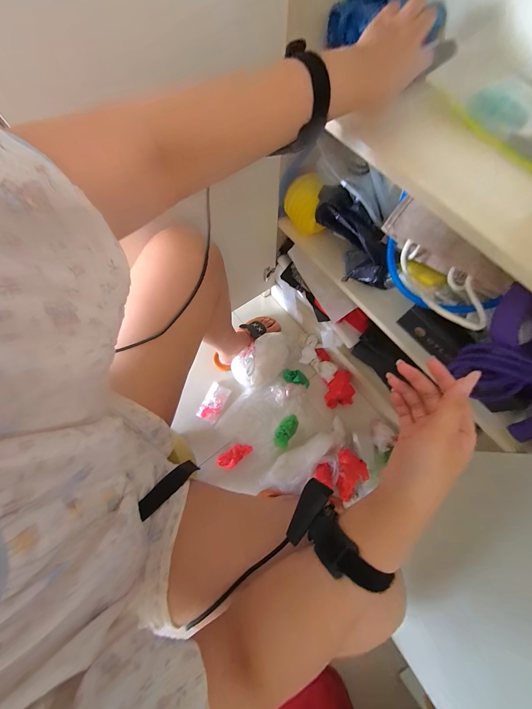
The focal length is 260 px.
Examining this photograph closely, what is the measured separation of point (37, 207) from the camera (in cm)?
15.7

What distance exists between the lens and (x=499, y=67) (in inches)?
14.05

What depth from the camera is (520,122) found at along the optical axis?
1.128ft

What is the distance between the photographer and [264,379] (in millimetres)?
810

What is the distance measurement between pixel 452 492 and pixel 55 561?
2.174ft

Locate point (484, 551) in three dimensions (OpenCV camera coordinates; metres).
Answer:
(0.356, 0.323, 0.422)

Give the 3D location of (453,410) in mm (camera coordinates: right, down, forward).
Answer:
(172, 52, 241)

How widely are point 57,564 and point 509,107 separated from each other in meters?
0.71

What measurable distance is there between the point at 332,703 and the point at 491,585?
1.484ft

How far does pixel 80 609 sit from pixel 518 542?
1.999 ft

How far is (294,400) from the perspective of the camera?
2.763 feet

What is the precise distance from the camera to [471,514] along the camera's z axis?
1.598 feet

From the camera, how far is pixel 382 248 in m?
0.50

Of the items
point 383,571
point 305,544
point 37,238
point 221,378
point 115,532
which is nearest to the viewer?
point 37,238

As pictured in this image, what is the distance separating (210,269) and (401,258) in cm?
33.8

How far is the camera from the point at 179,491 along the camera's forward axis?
1.443 ft

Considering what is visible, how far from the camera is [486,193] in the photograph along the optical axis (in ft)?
1.08

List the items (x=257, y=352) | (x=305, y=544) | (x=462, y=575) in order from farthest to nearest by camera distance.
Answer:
(x=257, y=352)
(x=462, y=575)
(x=305, y=544)

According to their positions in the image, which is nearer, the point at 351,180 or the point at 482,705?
the point at 482,705

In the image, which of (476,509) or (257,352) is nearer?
(476,509)

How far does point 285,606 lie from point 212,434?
0.61 metres

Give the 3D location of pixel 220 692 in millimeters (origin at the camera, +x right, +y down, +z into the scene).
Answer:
(-40, 291, 214)

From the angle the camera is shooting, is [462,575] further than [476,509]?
No
